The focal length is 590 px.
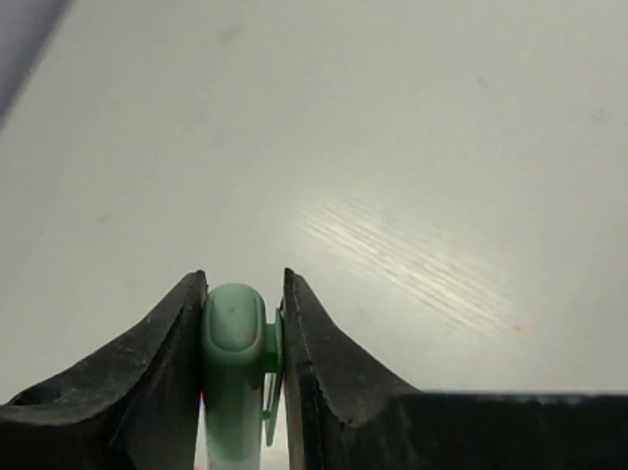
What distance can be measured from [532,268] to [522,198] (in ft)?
0.159

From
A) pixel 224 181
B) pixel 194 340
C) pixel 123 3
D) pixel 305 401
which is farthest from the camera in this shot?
pixel 123 3

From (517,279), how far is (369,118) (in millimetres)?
165

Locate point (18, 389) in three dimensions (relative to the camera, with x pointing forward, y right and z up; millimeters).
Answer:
(548, -284, -150)

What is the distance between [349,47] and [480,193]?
0.169m

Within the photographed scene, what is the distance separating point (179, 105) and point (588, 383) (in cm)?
40.5

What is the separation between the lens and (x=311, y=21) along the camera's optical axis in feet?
1.680

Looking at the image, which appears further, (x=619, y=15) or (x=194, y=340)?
(x=619, y=15)

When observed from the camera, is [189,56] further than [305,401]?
Yes

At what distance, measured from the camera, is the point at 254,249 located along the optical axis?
0.482 meters

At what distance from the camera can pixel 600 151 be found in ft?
1.302

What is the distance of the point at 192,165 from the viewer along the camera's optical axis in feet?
1.729

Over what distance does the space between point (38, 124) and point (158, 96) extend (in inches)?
6.53

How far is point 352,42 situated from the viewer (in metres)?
0.490

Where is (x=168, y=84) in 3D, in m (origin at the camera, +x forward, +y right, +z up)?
(0.562, -0.142, 0.147)

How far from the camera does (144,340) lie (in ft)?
0.322

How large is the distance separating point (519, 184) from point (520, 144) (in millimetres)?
29

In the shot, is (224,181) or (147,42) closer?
(224,181)

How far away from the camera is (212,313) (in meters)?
0.128

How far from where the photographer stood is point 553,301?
38.8 centimetres

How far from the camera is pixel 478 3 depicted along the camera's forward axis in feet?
1.488

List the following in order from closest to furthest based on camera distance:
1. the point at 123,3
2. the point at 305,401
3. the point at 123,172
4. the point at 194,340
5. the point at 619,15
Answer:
the point at 305,401 < the point at 194,340 < the point at 619,15 < the point at 123,172 < the point at 123,3

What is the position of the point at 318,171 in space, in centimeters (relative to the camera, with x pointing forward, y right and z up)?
(47.5, 0.3, 5.1)
